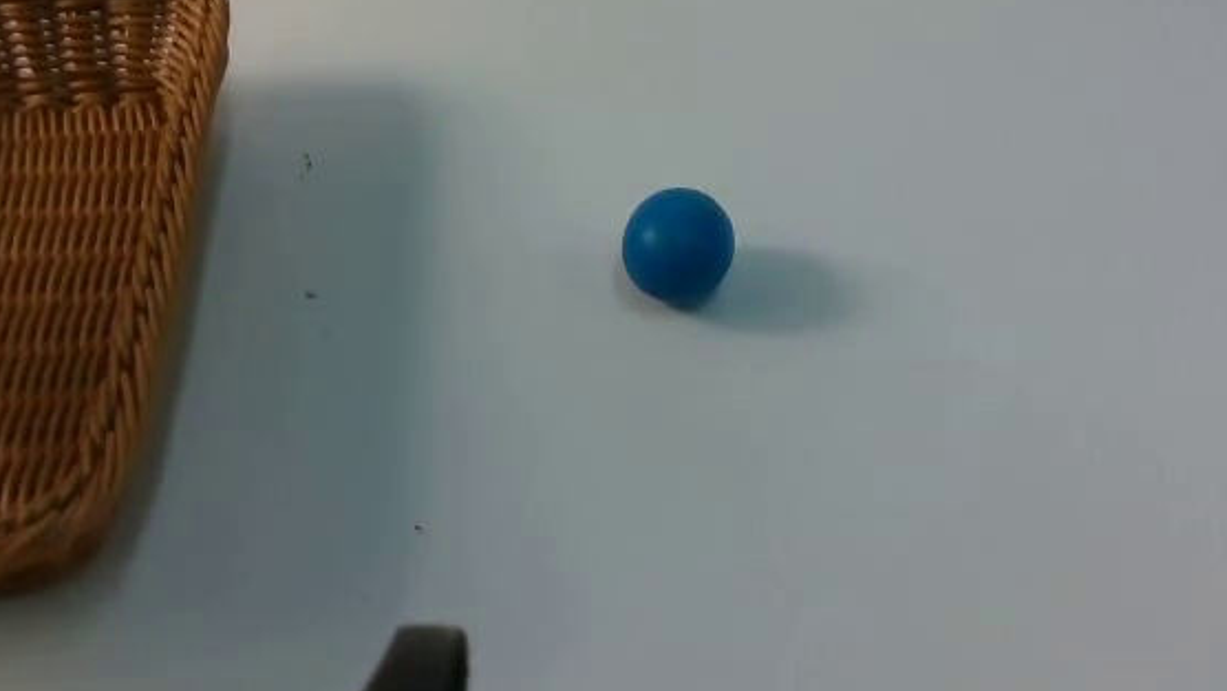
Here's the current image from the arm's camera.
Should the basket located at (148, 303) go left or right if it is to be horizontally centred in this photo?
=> Right
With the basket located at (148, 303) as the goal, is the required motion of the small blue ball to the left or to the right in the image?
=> Left
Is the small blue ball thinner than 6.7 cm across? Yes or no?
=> Yes
